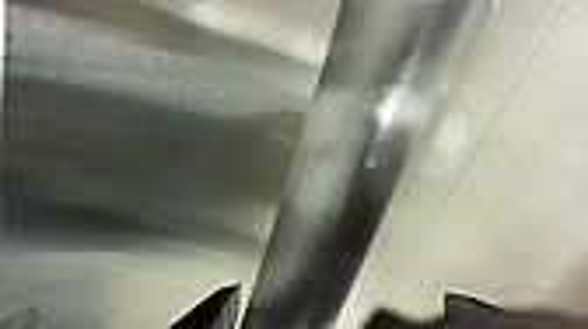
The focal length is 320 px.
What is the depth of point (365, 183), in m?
0.108
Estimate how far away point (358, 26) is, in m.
0.099
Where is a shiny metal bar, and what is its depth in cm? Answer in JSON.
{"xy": [390, 61], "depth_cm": 9.7}
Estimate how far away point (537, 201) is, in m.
0.698
